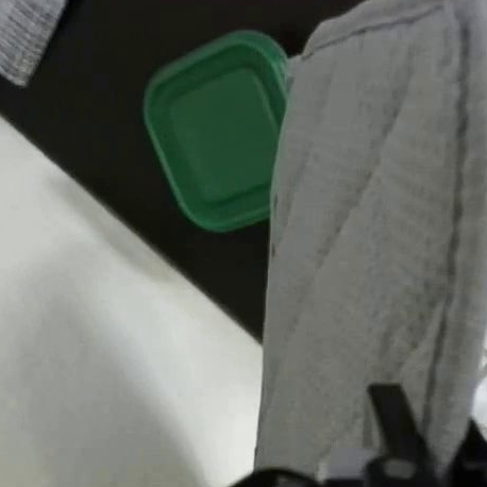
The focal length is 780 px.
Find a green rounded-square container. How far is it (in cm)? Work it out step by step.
Location: (217, 91)
Opposite edges: (210, 230), (216, 40)
Apparent size = sqrt((216 - 210)^2 + (230 - 40)^2) = 190 px
True size ≈ 9.6 cm
Depth = focal length * true size / apparent size = 780 * 9.6 / 190 = 39.4 cm
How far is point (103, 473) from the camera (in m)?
0.404
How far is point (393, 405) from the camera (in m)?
0.156
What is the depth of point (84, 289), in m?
0.463
